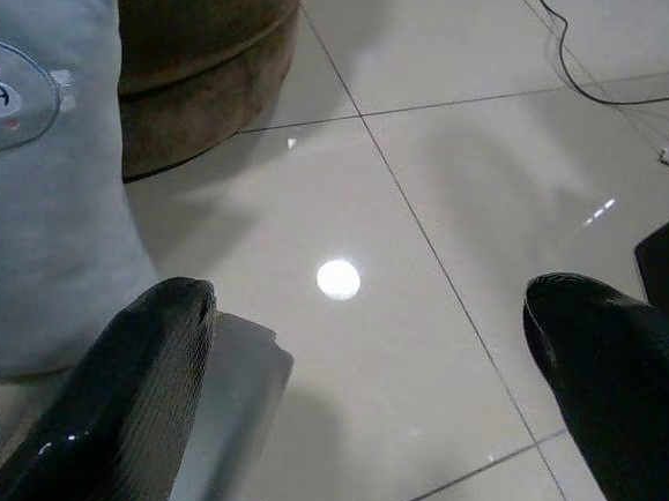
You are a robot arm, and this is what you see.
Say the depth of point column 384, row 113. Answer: 34.6 inches.
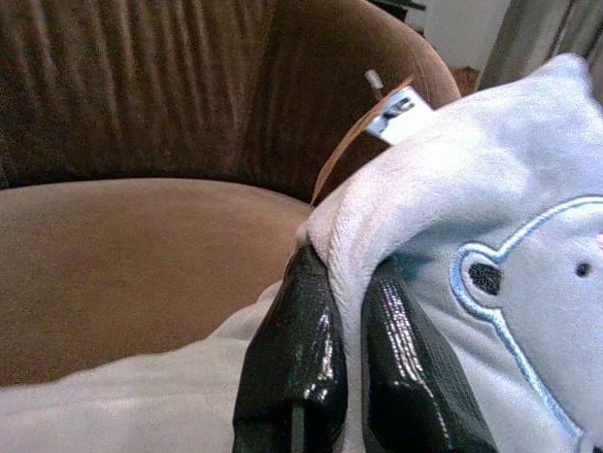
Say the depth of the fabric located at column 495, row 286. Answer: 4.2 inches.
